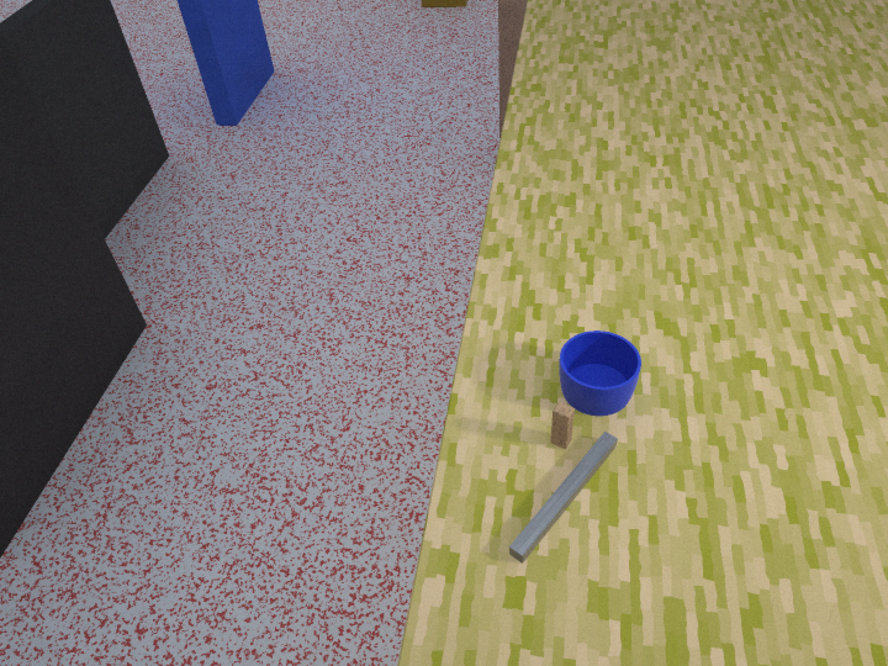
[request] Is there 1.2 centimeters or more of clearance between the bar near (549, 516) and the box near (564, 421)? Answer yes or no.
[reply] yes
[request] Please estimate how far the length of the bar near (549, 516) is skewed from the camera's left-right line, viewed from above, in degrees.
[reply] 50°
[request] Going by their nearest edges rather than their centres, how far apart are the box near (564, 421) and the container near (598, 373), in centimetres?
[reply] 3.3 centimeters
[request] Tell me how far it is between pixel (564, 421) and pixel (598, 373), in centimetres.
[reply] 11.3 centimeters
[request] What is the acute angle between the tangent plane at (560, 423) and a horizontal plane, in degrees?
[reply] 90°
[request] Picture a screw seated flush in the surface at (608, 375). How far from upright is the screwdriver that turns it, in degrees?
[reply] 1°
